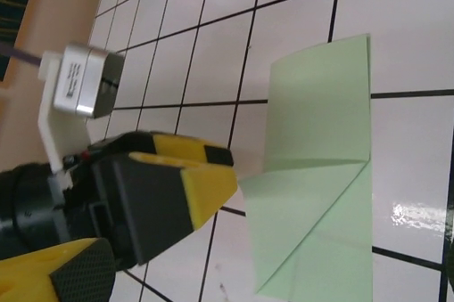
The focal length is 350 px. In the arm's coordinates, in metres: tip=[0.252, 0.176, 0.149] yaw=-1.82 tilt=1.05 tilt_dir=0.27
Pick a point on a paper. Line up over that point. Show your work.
Paper: pixel (309, 203)
Going straight down, the gripper lands at: (449, 258)
Offset right in the picture ≈ -0.090 m
Offset up in the picture ≈ 0.041 m
Picture right, in the arm's axes = (cos(yaw), sin(yaw)) = (cos(-1.82), sin(-1.82)) = (-0.247, -0.969)
Picture up, in the arm's axes = (-sin(yaw), cos(yaw)) = (0.969, -0.247)
Move = offset right · picture right + offset up · picture up = -0.090 · (-0.247, -0.969) + 0.041 · (0.969, -0.247) = (0.062, 0.077) m
Goal = tip + move = (0.252, 0.176) + (0.062, 0.077) = (0.314, 0.253) m
Distance to move = √(0.062² + 0.077²) = 0.099 m
Lined up to begin with (within 0.02 m)? 0.099 ≥ 0.02, so no
